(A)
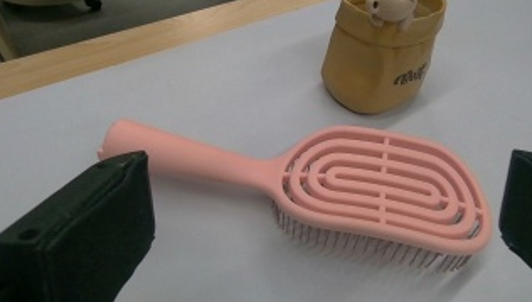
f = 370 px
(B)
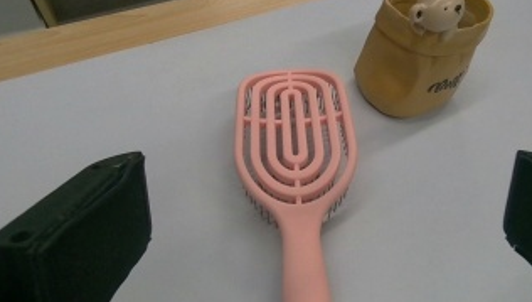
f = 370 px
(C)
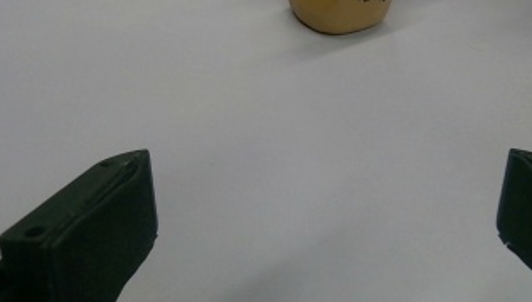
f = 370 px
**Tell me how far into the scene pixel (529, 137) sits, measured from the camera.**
Estimated at 21.2 centimetres.

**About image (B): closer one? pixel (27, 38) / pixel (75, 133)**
Pixel (75, 133) is closest.

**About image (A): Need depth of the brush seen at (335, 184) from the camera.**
I'd estimate 19.5 centimetres.

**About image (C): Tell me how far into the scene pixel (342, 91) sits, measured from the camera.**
Estimated at 23.2 centimetres.

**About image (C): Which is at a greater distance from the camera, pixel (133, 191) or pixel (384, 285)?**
Pixel (384, 285), it's more distant.

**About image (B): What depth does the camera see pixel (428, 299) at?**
Roughly 19.5 centimetres.

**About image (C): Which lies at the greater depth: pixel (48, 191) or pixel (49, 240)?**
Pixel (48, 191) is farther.

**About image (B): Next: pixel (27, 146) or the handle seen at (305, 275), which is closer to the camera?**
The handle seen at (305, 275) is closer.

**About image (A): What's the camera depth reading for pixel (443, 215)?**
Estimated at 18.0 centimetres.

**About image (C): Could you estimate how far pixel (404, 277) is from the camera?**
I'd say 14.9 centimetres.

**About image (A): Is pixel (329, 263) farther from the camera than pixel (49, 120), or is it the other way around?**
It's pixel (49, 120).

